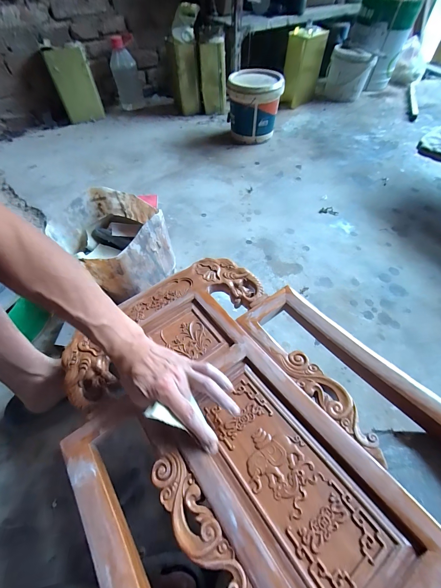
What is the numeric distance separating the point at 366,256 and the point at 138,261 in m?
0.592

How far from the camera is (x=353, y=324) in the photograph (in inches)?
23.69

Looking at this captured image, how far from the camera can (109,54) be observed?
3.876ft

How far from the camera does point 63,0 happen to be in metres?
1.058

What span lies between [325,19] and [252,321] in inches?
61.41

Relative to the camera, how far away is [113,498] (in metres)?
0.320

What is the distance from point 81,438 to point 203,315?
247 millimetres

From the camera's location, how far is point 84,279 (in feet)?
1.097

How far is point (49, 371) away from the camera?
44.7cm

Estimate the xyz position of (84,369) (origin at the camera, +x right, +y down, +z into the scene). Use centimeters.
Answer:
(-21.5, 12.0, 41.5)

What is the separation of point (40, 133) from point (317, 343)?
1.438 metres

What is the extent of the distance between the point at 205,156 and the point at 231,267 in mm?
701

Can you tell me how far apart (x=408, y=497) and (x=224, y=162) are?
1.015m

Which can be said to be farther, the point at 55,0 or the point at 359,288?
the point at 55,0

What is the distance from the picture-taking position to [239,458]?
0.321 m

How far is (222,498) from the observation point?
11.53 inches

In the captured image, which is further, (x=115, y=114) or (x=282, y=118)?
(x=115, y=114)

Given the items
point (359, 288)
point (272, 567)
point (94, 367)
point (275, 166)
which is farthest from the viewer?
point (275, 166)

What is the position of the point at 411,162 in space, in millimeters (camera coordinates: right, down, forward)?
(702, -484, 961)

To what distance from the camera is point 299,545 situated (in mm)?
261

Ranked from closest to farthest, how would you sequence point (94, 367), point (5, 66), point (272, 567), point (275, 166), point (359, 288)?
point (272, 567) → point (94, 367) → point (359, 288) → point (275, 166) → point (5, 66)

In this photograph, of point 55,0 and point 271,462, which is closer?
point 271,462

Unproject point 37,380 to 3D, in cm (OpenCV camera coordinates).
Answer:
(-30.6, 14.4, 43.8)
